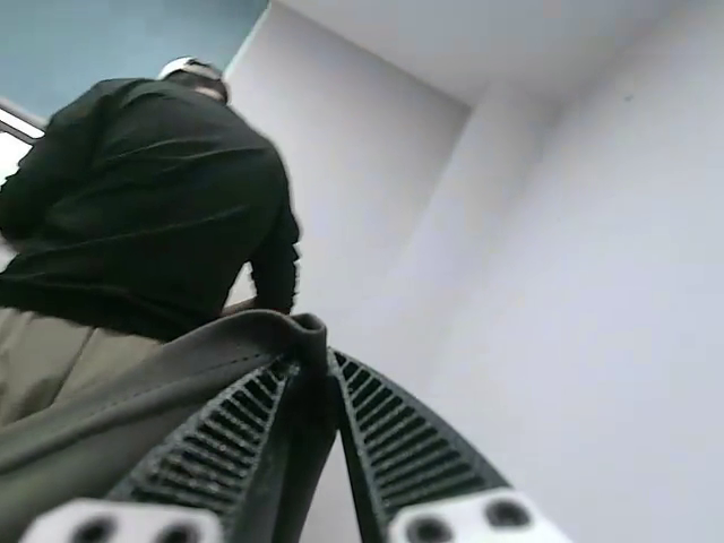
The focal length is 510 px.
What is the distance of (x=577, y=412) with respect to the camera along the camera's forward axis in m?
0.963

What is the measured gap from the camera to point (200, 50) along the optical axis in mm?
2037

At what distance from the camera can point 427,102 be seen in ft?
7.008

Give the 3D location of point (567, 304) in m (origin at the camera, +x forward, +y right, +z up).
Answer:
(1.177, 0.483, -0.092)

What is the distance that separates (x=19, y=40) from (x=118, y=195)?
1.642 meters

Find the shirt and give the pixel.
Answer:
[171, 375]

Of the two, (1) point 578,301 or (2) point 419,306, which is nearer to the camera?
(1) point 578,301

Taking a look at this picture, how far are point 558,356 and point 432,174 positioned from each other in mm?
1122

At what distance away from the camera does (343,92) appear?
2.083 metres

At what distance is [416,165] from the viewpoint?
2.067 metres

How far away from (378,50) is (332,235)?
845mm

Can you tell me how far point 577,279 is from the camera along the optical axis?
1193 mm

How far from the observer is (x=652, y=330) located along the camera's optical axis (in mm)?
909

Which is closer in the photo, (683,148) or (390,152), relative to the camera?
(683,148)

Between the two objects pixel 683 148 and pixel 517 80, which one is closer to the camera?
pixel 683 148

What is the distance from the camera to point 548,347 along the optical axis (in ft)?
3.788

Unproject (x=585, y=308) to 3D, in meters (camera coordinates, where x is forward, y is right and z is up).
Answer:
(1.110, 0.494, -0.094)

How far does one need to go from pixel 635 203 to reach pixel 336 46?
140.9cm
